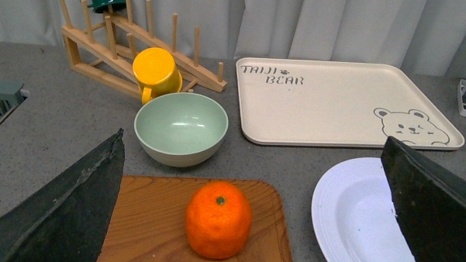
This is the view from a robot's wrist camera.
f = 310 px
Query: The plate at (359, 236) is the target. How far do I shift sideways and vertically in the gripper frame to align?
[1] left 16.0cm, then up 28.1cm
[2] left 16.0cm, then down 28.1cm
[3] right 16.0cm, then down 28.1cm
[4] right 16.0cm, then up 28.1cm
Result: 3
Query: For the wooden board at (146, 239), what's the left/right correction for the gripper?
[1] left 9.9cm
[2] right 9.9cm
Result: 1
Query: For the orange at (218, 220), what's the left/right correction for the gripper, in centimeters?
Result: Left 1.4cm.
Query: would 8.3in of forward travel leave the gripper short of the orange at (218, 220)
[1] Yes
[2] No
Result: 2
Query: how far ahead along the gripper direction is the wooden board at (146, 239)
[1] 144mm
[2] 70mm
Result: 1
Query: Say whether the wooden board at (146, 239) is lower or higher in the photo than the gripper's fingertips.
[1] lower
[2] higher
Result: 1
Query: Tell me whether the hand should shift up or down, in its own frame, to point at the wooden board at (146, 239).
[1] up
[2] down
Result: 2
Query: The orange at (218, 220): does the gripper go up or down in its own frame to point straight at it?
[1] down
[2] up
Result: 1
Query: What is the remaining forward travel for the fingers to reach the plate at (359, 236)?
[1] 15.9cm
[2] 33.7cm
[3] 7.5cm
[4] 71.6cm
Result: 1
